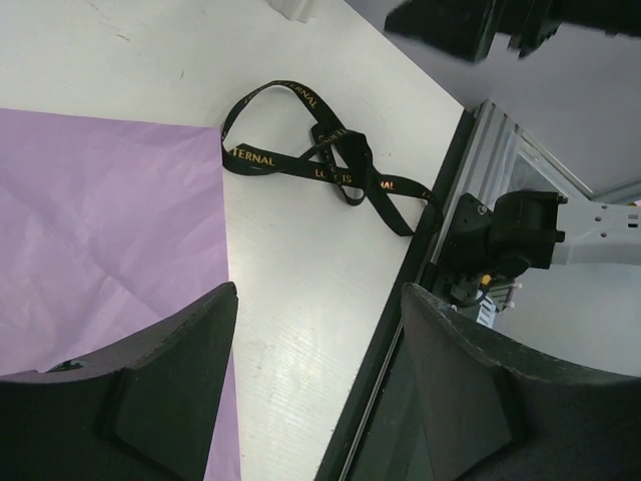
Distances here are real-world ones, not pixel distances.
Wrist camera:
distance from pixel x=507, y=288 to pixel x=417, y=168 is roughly 221 millimetres
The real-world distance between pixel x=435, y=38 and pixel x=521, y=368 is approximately 249 millimetres.
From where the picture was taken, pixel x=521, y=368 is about 72 millimetres away.
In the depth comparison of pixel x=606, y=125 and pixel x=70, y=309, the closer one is pixel x=70, y=309.
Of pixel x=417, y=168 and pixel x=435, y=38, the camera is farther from pixel x=417, y=168.
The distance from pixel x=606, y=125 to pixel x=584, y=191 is 156 millimetres.
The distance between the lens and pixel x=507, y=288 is 578 millimetres.
